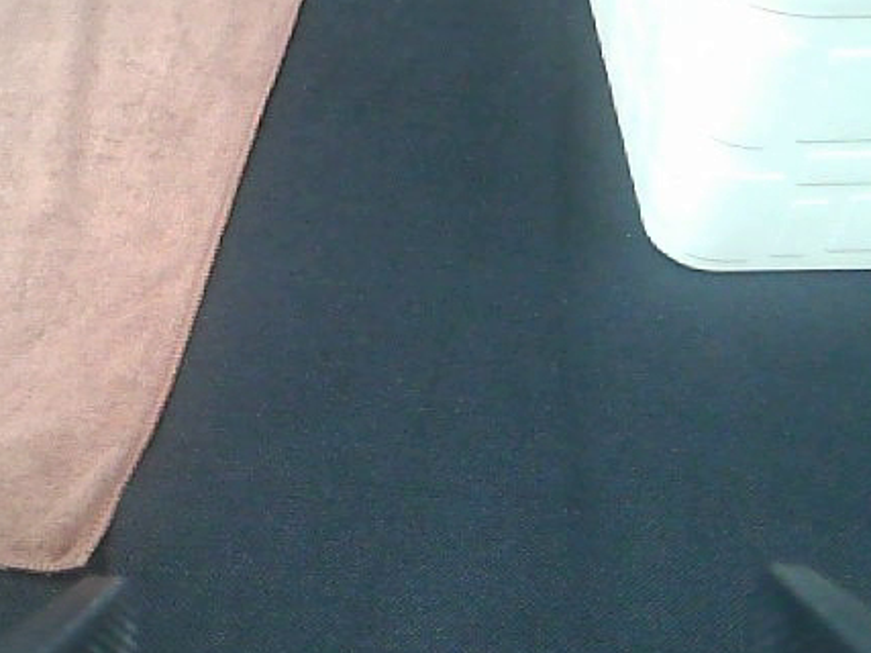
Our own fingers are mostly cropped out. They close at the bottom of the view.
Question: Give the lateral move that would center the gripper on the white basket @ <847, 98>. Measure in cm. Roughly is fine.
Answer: Just about 16 centimeters right.

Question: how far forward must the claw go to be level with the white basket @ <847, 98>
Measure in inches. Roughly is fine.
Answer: 12 inches from the fingertips.

